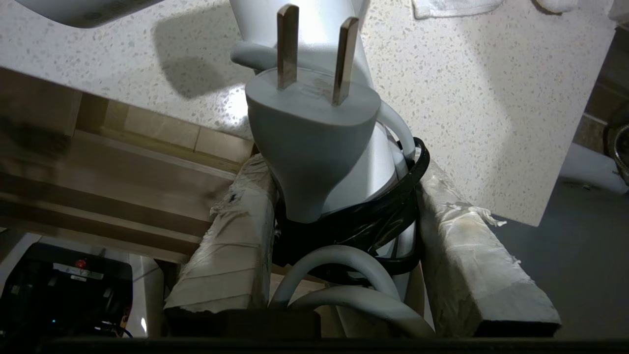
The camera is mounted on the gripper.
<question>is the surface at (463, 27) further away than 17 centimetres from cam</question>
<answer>Yes</answer>
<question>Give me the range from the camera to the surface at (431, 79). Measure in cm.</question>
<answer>36.8</answer>
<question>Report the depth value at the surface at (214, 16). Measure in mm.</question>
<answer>313</answer>
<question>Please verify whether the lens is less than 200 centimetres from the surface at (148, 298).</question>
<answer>Yes</answer>
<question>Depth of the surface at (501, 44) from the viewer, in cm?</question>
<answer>38.0</answer>
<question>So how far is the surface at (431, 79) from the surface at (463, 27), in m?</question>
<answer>0.072</answer>
